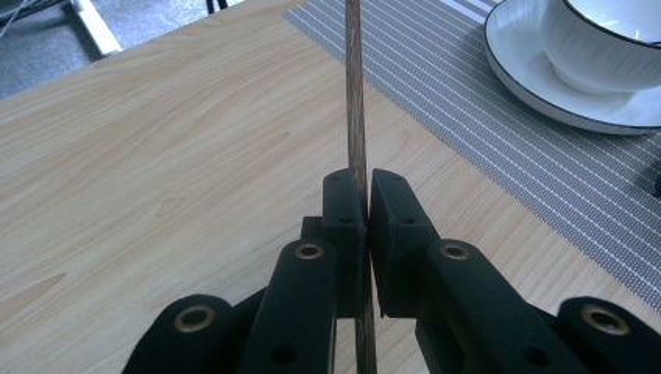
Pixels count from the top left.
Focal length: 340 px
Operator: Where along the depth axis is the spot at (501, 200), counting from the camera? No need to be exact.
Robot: about 23cm
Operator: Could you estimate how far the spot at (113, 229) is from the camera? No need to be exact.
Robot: about 23cm
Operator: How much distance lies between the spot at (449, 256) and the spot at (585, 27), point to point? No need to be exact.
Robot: about 24cm
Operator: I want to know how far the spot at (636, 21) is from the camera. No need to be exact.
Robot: about 27cm
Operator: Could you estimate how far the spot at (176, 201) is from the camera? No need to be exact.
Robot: about 24cm
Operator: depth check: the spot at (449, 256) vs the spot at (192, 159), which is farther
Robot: the spot at (192, 159)
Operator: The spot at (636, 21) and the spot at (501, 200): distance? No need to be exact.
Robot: about 19cm
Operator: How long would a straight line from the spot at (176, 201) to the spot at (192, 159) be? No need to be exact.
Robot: about 4cm
